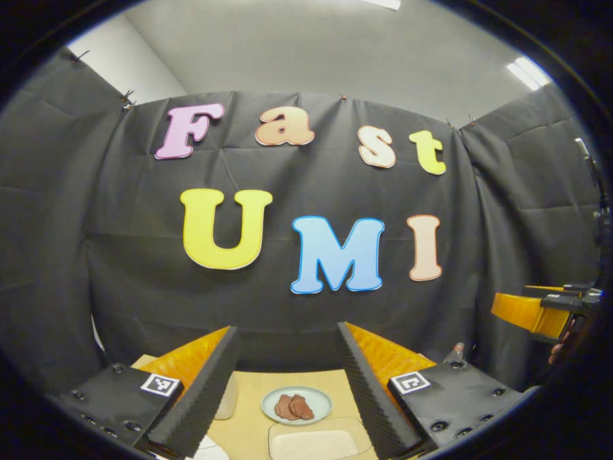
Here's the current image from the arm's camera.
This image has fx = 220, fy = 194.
> Need depth of pixel [194, 259] from the camera. Use centimetres.
73.8
> Give me the range from the camera to pixel [365, 121]. Use centimetres.
91.2
> Check which of pixel [224, 76] and pixel [108, 168] is farther from the camera.
pixel [224, 76]
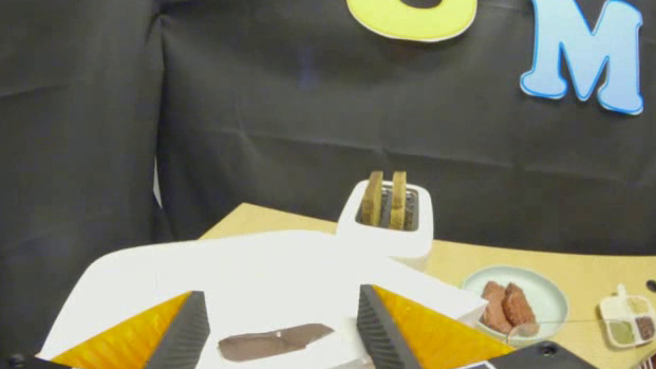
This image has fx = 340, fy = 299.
> Need depth of pixel [164, 150] from the camera. Use centimetres.
95.2
> Give me the range from the camera to pixel [58, 42]. Use centimetres.
50.9
